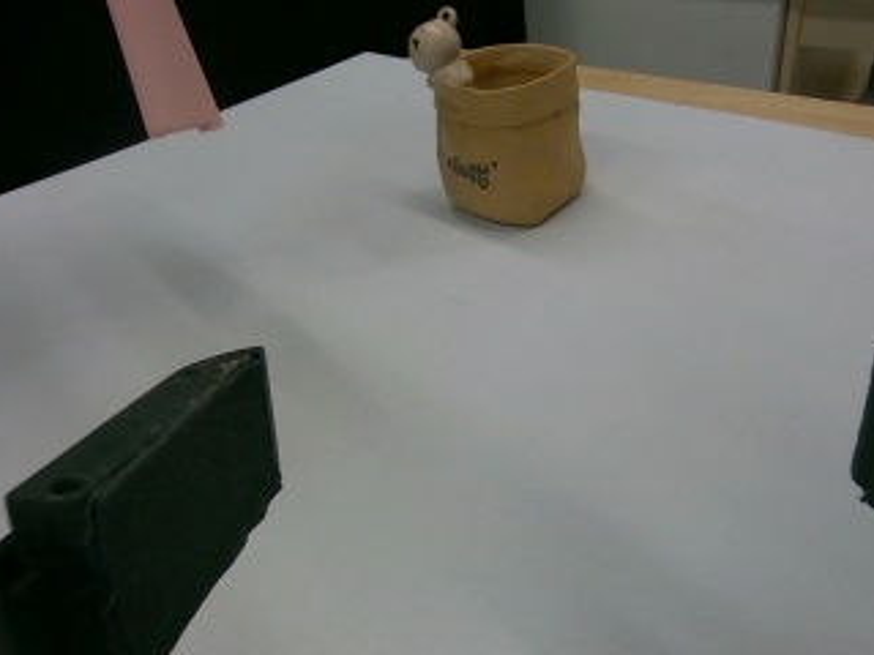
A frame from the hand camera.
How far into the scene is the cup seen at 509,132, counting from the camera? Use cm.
29.3 cm
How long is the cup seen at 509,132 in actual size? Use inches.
4.1 in
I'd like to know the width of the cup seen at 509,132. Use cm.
7.5 cm
